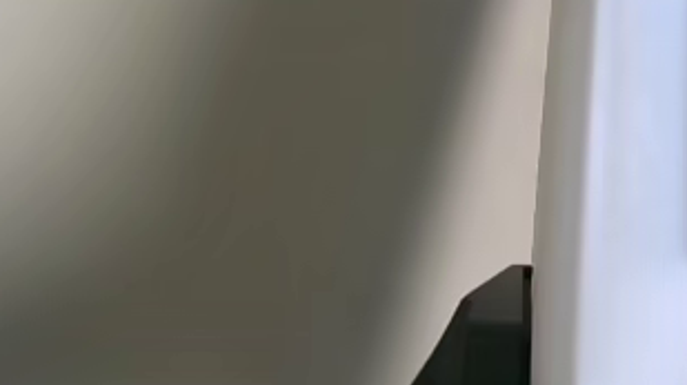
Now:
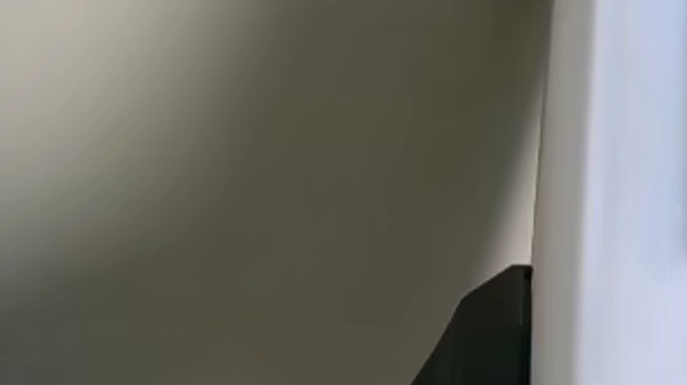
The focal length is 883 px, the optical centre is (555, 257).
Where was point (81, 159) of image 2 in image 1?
out of view
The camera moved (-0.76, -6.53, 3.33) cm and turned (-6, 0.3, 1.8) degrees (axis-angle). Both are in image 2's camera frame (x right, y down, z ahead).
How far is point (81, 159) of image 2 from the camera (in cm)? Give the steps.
Match in image 1: out of view, so can't triangulate
Estimated depth ≈ 13.6 cm
